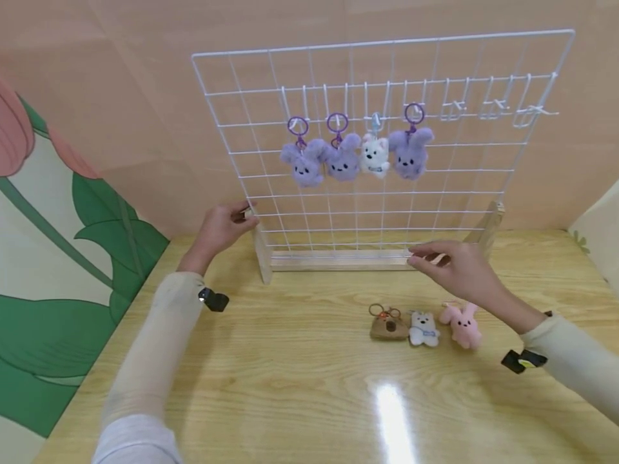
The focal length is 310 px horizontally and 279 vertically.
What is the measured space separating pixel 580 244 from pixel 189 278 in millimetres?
827

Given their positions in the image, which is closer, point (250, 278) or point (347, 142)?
point (347, 142)

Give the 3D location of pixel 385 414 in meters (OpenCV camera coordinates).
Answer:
(0.119, 0.315, 0.467)

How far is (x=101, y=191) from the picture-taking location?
0.64 metres

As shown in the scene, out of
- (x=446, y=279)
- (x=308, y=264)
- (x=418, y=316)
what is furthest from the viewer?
(x=308, y=264)

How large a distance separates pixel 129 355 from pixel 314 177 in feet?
1.17

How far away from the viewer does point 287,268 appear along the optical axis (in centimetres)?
69.6

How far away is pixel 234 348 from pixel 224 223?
10.51 inches

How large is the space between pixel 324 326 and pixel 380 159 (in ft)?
1.20

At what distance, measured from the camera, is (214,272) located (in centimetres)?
74.3

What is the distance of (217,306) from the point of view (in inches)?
20.11

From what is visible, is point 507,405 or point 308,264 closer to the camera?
point 507,405

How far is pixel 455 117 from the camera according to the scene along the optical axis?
1.329ft

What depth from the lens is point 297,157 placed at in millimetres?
460

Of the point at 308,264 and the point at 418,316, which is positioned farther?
the point at 308,264

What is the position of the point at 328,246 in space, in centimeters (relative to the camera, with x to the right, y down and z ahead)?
(4.3, 3.7, 68.9)

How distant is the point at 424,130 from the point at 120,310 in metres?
0.69

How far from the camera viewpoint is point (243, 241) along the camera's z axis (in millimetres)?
823

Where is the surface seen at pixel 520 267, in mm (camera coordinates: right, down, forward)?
(469, 88, 645)

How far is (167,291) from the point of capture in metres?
0.44

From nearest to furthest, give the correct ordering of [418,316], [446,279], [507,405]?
[446,279] → [507,405] → [418,316]

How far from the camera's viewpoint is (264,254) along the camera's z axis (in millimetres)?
660

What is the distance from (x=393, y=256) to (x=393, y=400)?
0.30m
